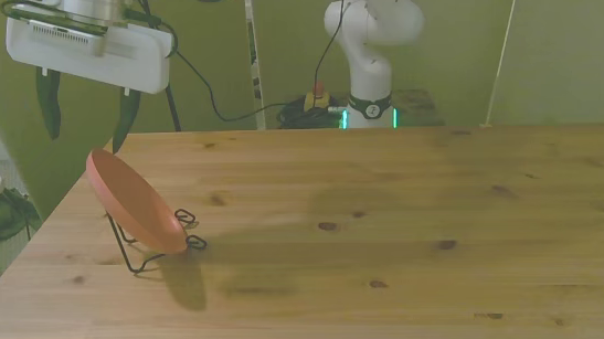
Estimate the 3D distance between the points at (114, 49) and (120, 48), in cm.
0.9
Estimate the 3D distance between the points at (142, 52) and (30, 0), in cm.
14.1
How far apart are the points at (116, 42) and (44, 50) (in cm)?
9.3
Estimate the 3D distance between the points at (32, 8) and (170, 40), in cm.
16.2
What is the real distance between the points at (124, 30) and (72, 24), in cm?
5.9
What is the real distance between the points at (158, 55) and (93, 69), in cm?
8.7
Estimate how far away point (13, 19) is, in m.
0.527
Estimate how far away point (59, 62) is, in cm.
54.6
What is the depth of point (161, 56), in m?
0.543
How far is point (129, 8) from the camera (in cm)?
53.8
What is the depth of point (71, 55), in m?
0.542
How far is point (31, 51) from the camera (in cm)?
54.3
